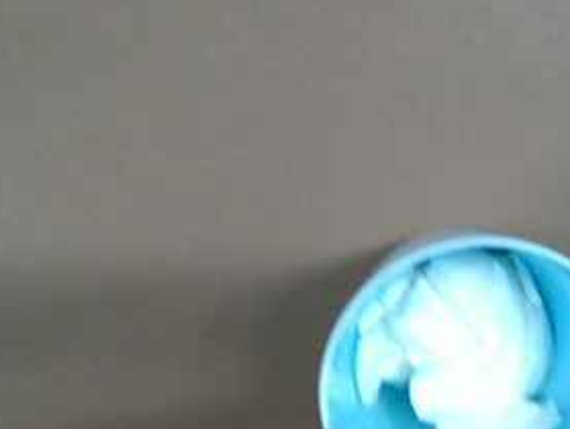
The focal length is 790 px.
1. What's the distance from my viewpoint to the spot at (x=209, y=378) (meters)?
0.269 meters
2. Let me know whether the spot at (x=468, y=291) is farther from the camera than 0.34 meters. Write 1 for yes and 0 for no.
0
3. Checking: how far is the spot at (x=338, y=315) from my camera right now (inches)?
10.2 inches
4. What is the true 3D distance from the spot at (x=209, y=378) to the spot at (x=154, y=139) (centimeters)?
7.9 centimeters
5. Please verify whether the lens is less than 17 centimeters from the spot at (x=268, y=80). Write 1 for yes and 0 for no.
0
